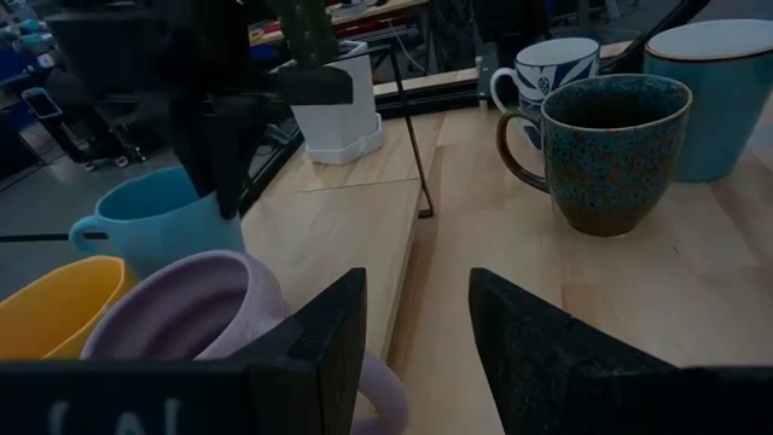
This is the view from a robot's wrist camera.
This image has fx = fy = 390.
In 3D, how far are the fingertips from the purple mug at [199, 315] in cm? approx. 13.9 cm
